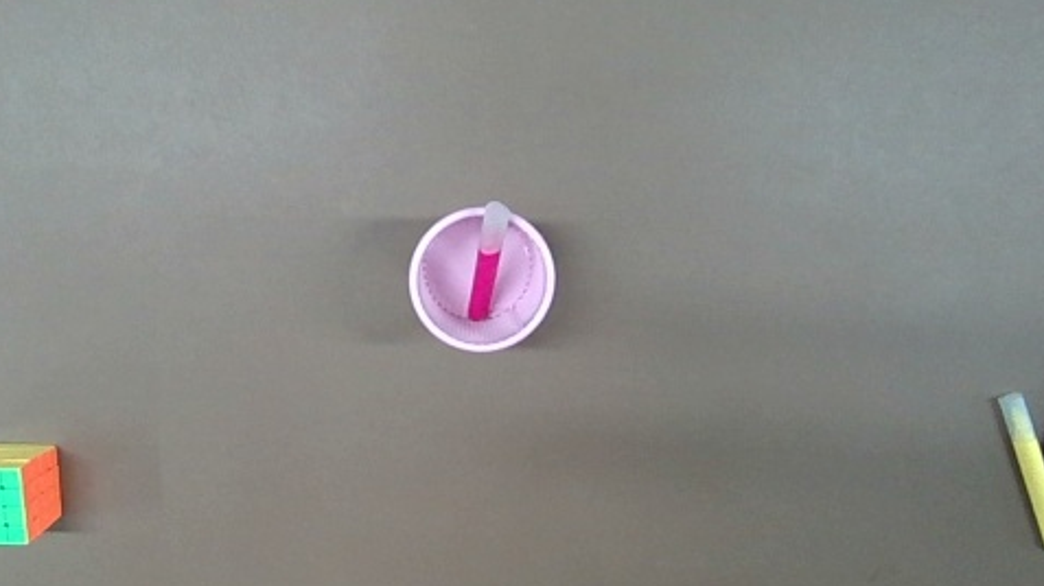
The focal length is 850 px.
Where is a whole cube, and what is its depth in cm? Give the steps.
Position in the image: (3, 490)
Endpoints: (2, 442), (2, 543)
Apparent span = 543 - 442 = 101 px
True span ≈ 8.0 cm
Depth = focal length · true span / apparent span = 850 · 8.0 / 101 = 67.3 cm
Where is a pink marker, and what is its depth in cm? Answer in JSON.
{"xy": [497, 217], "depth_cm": 51.2}
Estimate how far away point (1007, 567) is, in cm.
64.4
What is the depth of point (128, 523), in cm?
67.8
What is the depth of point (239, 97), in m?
0.607
